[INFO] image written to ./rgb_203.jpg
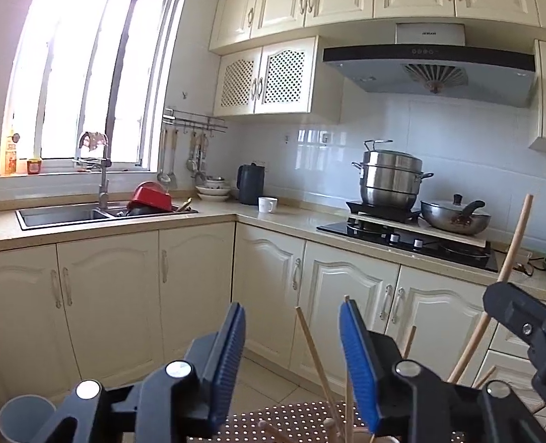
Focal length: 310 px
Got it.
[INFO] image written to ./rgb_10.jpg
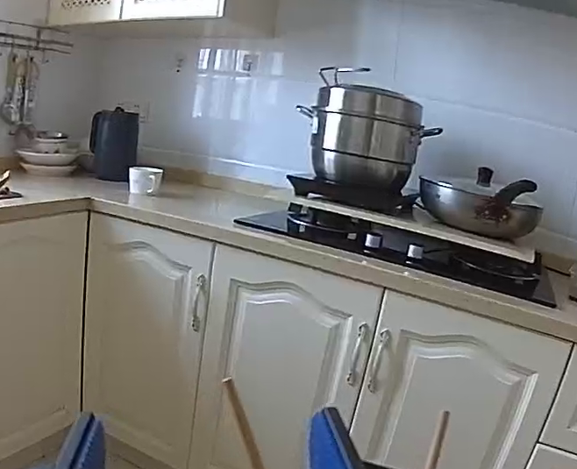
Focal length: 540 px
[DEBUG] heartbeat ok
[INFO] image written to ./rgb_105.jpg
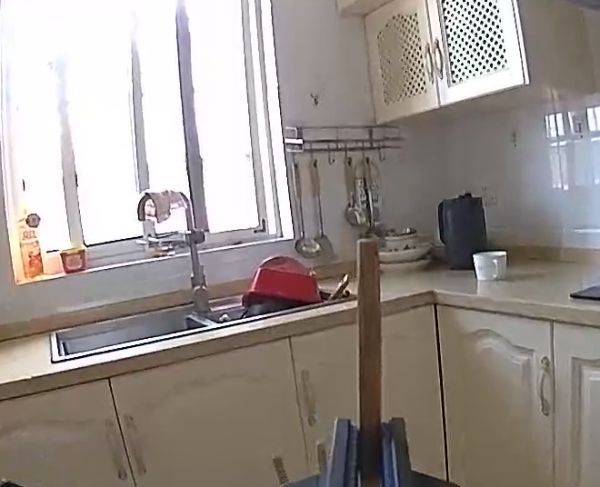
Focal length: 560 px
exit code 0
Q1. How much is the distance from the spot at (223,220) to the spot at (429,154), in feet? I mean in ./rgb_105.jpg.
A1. About 2.8 feet apart.

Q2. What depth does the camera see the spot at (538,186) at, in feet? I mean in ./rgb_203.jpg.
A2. Depth: 3.5 feet.

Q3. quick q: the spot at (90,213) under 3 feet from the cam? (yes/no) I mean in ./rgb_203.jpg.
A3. no

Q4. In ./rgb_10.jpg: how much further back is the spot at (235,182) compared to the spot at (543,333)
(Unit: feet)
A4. I'd say 3.0 feet.

